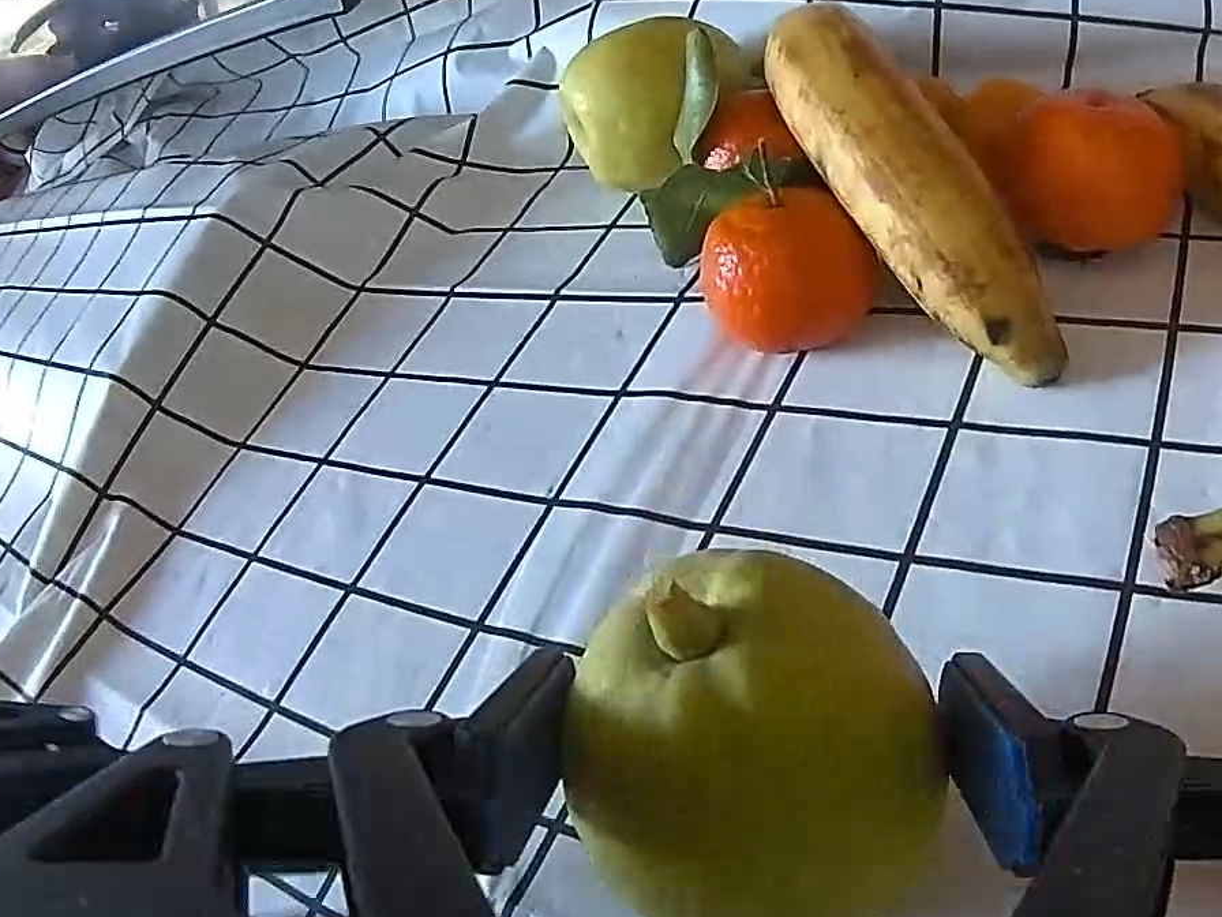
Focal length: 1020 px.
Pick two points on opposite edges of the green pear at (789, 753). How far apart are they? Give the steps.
Actual size: about 4.6 cm
Edges: (563, 753), (943, 753)
Size in the image = 943 - 563 = 380 px
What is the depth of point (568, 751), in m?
0.119
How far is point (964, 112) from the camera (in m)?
0.261
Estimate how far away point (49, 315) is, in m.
0.388
